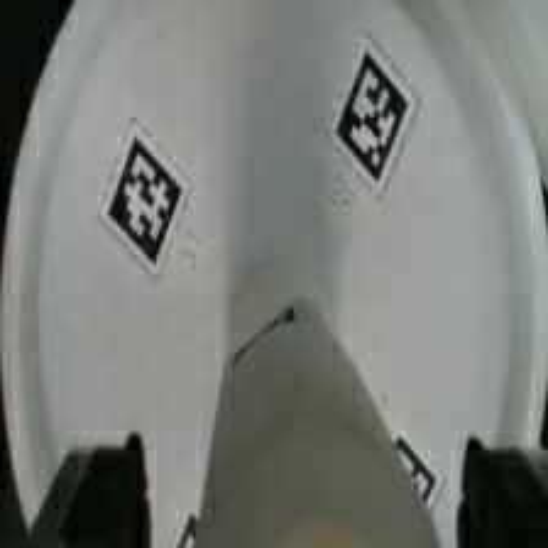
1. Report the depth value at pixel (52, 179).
approx. 14.6 centimetres
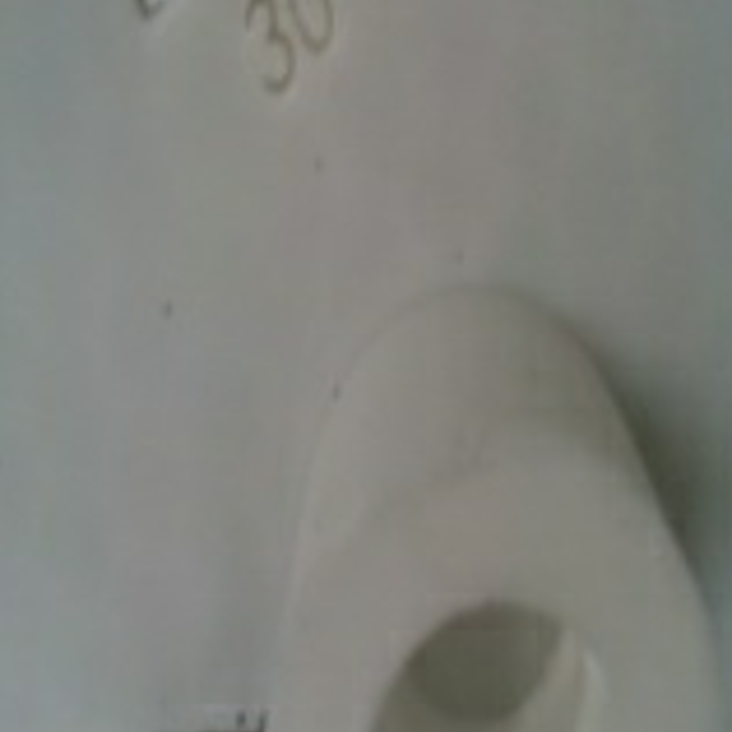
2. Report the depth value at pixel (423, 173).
approx. 9.4 centimetres
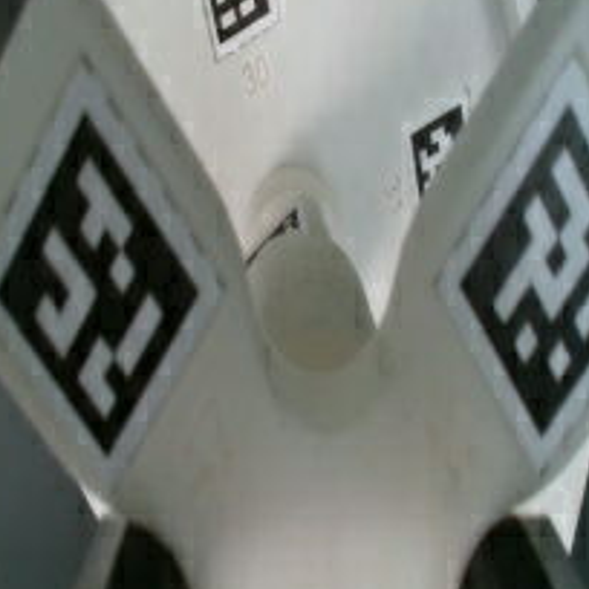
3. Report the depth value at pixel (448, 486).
approx. 7.2 centimetres
